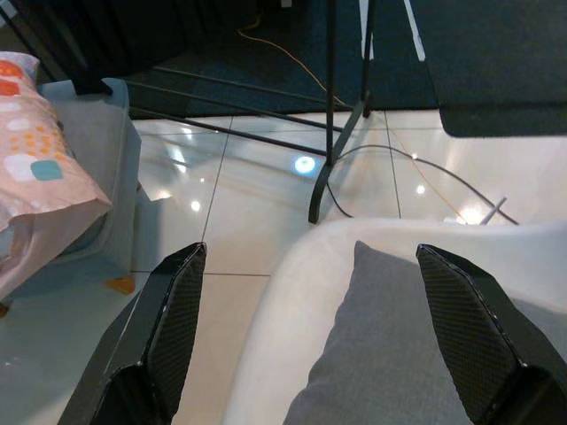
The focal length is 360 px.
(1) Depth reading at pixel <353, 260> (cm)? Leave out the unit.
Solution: 51.8
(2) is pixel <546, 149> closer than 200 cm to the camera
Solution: yes
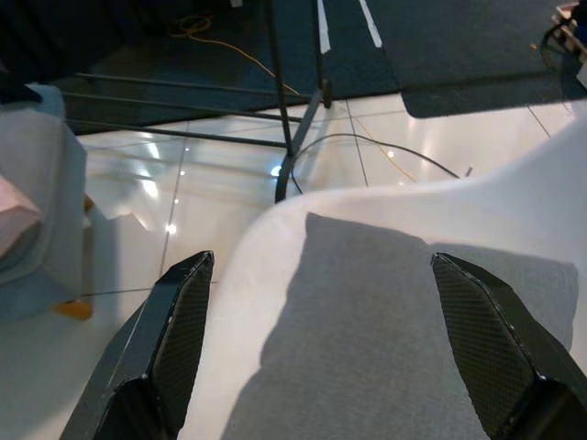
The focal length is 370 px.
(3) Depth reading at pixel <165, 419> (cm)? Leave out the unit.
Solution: 7.2
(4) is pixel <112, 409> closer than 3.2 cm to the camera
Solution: no
